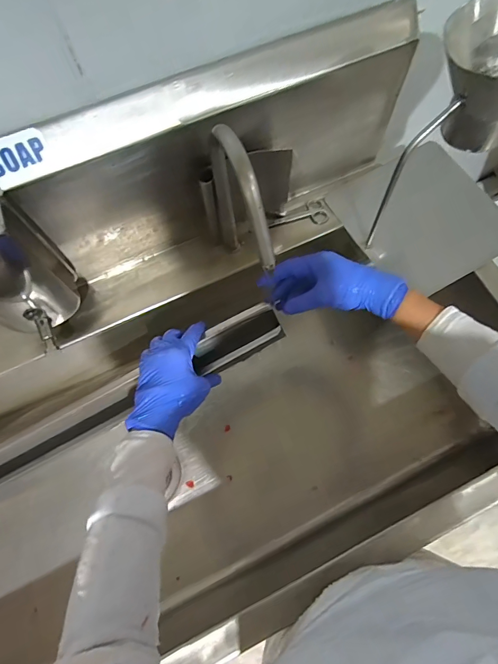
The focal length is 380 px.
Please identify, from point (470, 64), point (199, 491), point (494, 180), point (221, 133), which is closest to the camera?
point (221, 133)

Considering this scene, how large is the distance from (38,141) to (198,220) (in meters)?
0.244

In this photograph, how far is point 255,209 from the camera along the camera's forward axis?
15.73 inches

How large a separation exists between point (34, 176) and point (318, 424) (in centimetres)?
86.4

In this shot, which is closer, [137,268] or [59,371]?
[137,268]

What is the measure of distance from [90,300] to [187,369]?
0.799 feet

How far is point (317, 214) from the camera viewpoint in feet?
2.146

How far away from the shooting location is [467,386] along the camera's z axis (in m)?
0.400

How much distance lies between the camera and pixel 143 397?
0.440m

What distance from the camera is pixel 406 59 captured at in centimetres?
51.2

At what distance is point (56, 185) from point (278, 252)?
372 mm

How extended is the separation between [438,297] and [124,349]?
1.988 feet

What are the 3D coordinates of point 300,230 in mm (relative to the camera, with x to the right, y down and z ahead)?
(91, -180, 669)

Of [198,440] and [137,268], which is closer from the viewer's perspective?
[137,268]

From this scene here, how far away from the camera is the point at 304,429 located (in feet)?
3.422

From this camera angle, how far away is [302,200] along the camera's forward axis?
0.672m

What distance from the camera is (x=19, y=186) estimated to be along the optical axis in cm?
42.2

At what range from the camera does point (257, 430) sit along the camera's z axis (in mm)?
1057

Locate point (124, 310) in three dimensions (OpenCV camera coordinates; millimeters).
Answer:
(-208, -36, 627)

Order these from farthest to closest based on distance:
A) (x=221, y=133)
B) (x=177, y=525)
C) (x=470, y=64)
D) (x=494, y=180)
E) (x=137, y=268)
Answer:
(x=494, y=180), (x=177, y=525), (x=137, y=268), (x=470, y=64), (x=221, y=133)

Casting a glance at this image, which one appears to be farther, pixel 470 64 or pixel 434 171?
pixel 434 171

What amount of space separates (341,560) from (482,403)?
0.897 feet

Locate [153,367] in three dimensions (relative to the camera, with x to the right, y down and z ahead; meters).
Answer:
(-0.117, 0.043, 0.462)
